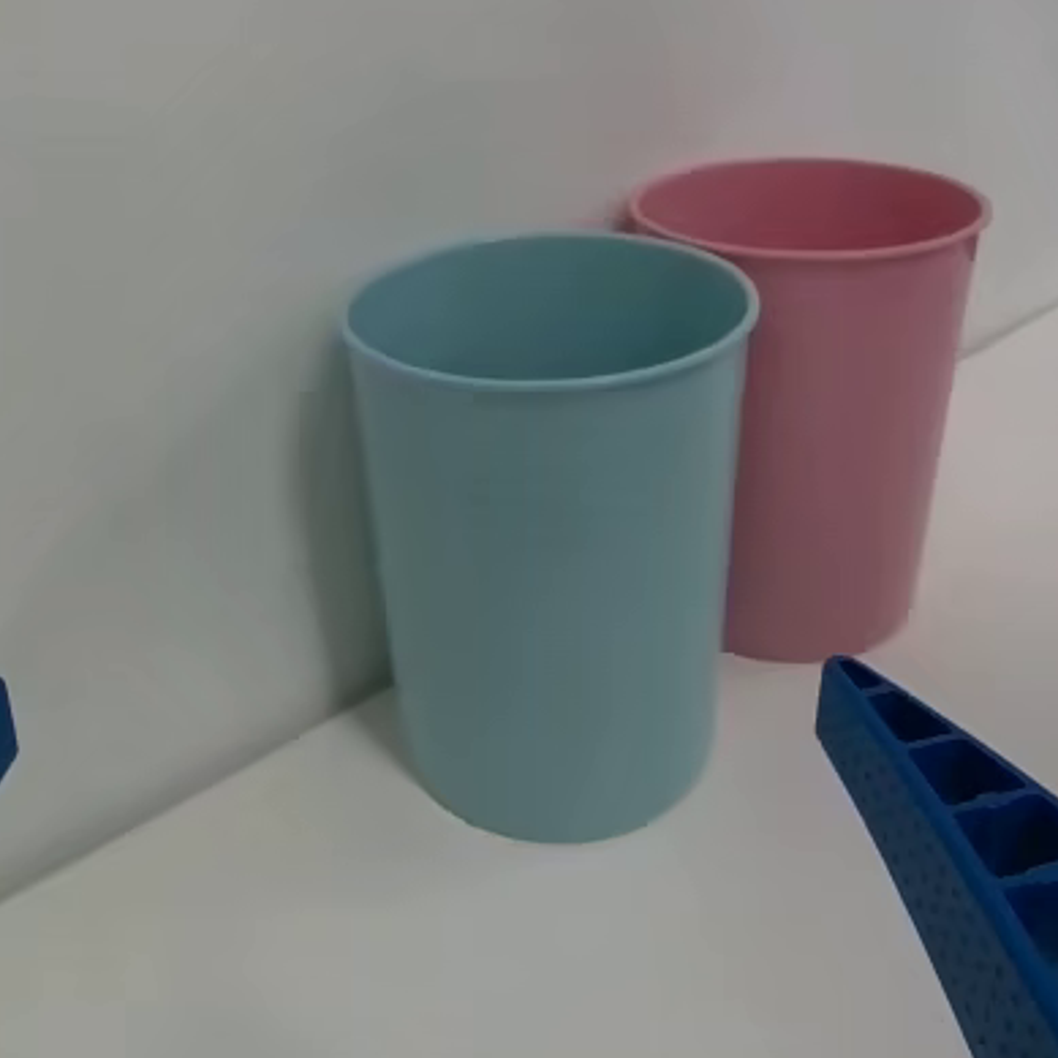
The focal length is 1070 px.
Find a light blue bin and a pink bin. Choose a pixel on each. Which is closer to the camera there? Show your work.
Light blue bin: pixel (550, 480), depth ≈ 38.1 cm
Pink bin: pixel (863, 297), depth ≈ 45.9 cm
Compare the depths: 38.1 < 45.9
Closer to the camera: light blue bin
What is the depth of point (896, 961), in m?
0.40
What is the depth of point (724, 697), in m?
0.54
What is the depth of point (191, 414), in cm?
44.9
